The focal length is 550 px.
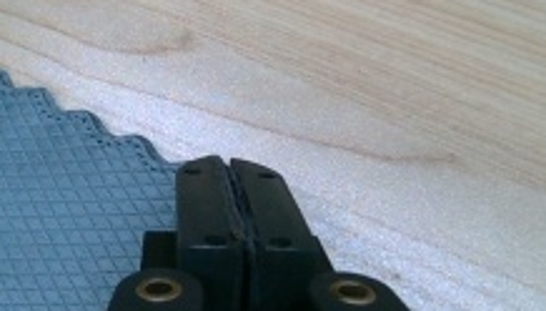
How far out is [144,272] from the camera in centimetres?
7.0

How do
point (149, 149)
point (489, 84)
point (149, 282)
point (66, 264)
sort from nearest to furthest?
point (149, 282)
point (66, 264)
point (149, 149)
point (489, 84)

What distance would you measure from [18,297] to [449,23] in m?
0.116

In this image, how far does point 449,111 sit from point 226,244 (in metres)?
0.076

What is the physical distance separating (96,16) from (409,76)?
7.7cm

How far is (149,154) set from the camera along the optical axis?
0.108 m

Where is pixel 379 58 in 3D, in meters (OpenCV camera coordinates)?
(0.024, -0.022, 0.135)

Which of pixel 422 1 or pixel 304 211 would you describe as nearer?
pixel 304 211

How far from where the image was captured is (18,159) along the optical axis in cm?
10.0

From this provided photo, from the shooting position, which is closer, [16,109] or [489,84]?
[16,109]

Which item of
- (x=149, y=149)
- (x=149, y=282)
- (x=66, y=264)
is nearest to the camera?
(x=149, y=282)

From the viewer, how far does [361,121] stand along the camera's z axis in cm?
12.8

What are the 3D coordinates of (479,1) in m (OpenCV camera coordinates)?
(0.049, -0.037, 0.146)

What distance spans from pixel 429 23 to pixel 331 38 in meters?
0.024

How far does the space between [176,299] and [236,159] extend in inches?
1.85

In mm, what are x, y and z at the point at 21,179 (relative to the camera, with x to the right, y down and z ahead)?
(-48, 4, 98)

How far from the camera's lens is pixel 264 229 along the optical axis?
0.078m

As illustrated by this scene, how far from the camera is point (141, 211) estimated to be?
9.6 centimetres

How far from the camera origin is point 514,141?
0.129 m

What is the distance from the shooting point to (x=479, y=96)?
133 mm

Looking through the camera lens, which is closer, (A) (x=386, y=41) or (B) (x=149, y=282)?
(B) (x=149, y=282)

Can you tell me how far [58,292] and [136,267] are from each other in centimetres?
1.4

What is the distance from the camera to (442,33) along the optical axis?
140 millimetres
